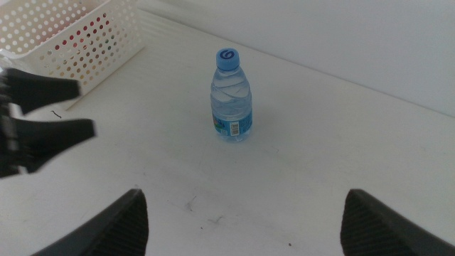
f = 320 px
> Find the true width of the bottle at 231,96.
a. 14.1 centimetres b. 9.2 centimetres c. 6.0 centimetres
c
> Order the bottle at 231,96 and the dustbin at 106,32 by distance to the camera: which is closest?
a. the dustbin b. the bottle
b
